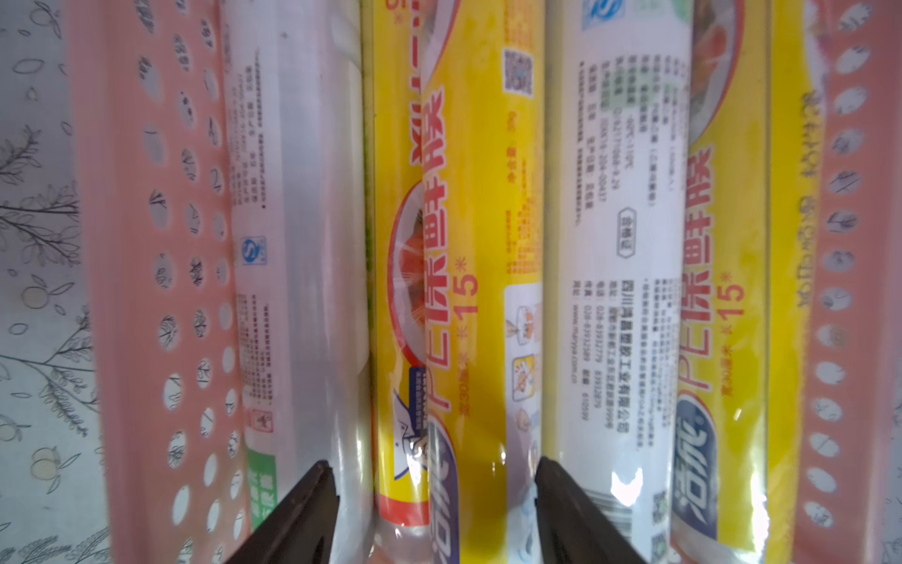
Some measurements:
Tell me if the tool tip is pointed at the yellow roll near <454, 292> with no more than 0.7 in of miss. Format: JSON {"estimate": false}
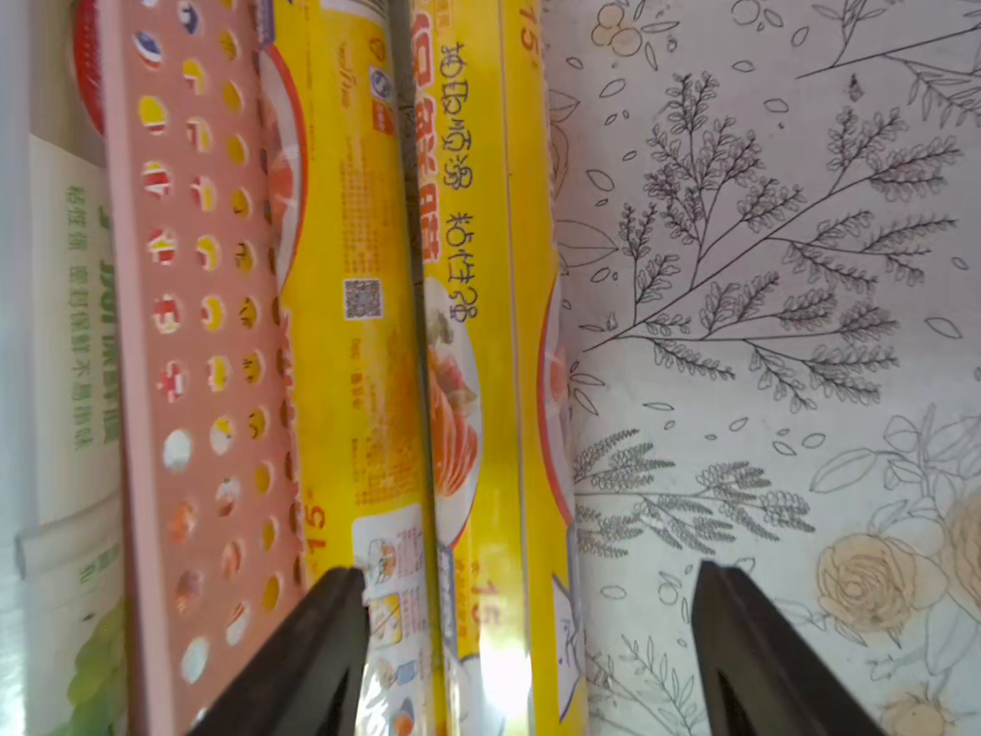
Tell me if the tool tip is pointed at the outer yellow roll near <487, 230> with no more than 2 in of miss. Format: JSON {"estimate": true}
